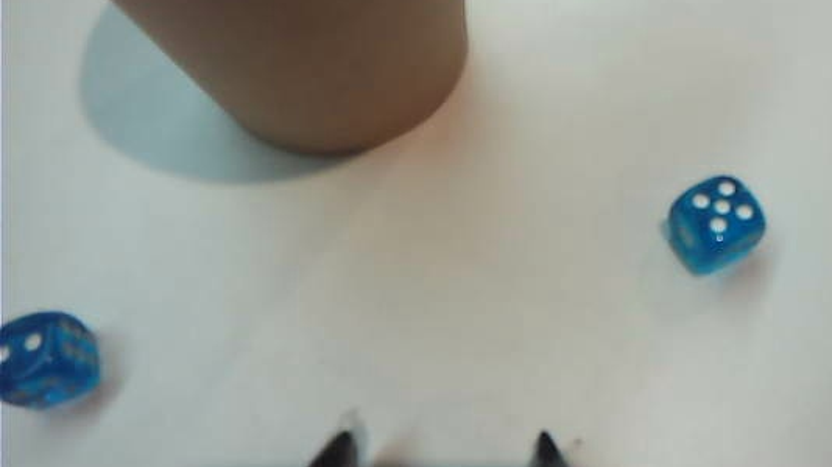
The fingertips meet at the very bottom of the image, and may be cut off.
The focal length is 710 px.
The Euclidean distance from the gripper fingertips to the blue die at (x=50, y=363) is 2.5 in.
